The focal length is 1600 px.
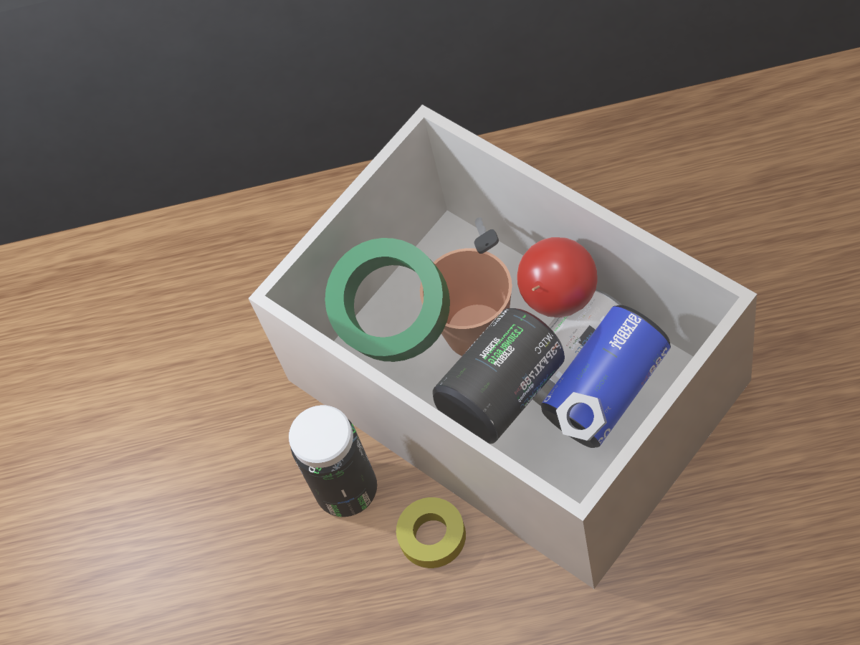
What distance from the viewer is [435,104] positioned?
2005 mm

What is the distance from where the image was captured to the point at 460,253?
5.139 feet

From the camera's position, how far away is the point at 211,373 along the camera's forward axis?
1645mm

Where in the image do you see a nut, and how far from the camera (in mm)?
(565, 416), 1419 mm

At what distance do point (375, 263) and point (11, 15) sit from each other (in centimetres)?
53.6

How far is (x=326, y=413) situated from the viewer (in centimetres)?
145.4

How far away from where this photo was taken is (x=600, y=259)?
5.048 feet

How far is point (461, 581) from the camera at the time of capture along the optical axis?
1498mm

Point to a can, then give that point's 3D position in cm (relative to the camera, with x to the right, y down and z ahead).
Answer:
(499, 374), at (6.2, 4.6, 142.5)

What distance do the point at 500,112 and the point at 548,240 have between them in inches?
22.40

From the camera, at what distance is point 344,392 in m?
1.517

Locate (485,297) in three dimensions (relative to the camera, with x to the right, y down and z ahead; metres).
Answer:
(0.056, -0.026, 1.616)

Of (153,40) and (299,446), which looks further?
(153,40)

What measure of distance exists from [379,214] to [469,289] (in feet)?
0.395

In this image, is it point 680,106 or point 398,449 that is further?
point 680,106

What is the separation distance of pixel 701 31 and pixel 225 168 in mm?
621

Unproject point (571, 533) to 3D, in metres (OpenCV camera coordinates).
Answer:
(0.122, 0.182, 1.380)

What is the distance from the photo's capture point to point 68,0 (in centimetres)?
173.6

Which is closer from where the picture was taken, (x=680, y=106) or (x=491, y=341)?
(x=491, y=341)
